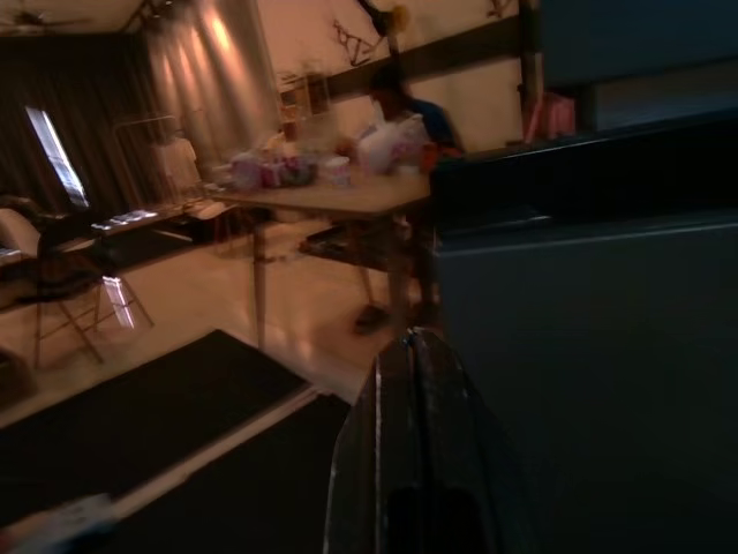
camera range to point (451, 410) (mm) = 79
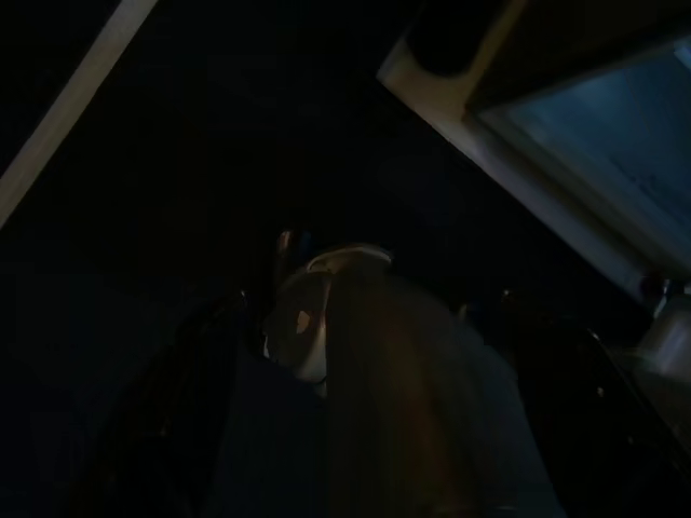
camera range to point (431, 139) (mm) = 637
